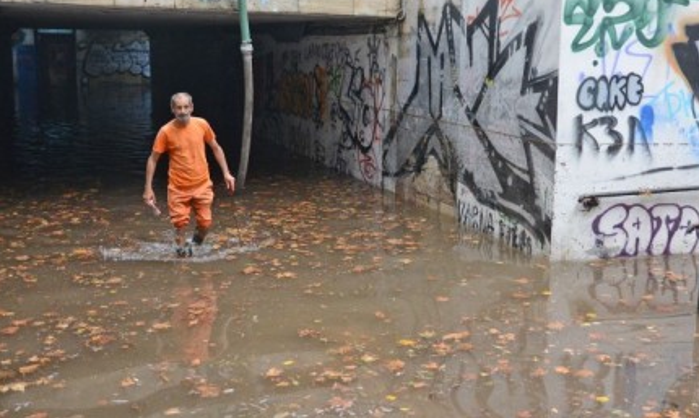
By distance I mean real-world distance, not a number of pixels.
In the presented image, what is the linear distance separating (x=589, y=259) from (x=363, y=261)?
2.56 m

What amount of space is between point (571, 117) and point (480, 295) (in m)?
2.37

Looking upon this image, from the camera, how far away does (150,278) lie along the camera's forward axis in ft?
30.3

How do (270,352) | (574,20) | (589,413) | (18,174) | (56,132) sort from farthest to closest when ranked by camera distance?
(56,132)
(18,174)
(574,20)
(270,352)
(589,413)

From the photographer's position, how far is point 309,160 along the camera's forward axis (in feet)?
60.1

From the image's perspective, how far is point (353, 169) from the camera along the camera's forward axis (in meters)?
16.1

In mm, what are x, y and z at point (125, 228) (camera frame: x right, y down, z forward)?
(-2919, 254, 11655)

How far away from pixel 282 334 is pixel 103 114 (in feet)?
74.5

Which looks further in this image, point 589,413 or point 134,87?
point 134,87

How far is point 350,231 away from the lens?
11.7 meters

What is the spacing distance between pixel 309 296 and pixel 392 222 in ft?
12.6

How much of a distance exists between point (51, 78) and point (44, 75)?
1.95m

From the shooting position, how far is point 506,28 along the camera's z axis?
10.7m

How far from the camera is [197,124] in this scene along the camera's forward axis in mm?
10086

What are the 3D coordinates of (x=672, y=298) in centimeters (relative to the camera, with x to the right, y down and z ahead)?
(317, 88, 873)

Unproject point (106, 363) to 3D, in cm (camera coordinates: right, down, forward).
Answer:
(-185, 118, 681)

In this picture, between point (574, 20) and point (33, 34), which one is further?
point (33, 34)

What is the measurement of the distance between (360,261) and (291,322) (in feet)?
7.86

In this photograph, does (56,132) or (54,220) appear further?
(56,132)

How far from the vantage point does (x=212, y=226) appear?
11934 mm

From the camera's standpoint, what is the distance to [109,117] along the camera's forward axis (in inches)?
1087

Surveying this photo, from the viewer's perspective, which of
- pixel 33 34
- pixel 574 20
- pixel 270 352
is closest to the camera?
pixel 270 352

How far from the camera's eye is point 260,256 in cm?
1027
